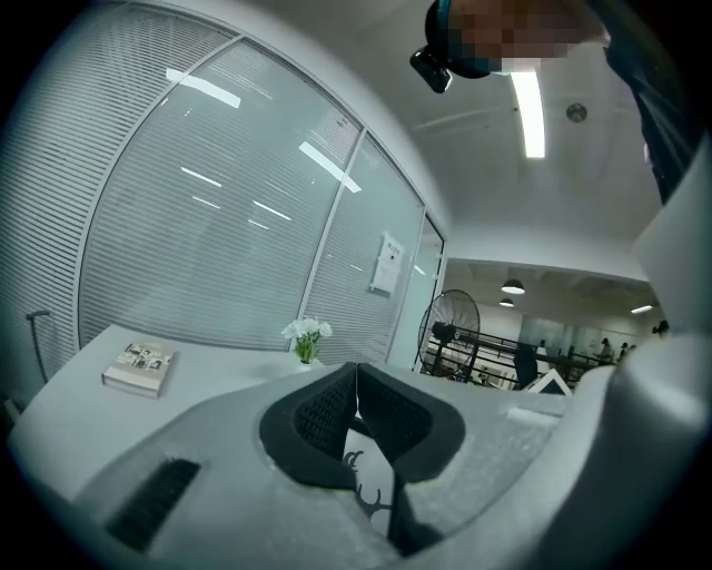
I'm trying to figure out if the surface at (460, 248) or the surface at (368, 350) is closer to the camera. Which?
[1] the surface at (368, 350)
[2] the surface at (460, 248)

[1]

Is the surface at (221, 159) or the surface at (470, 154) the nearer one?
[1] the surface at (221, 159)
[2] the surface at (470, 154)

[1]

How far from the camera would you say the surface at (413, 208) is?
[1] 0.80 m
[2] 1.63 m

[2]

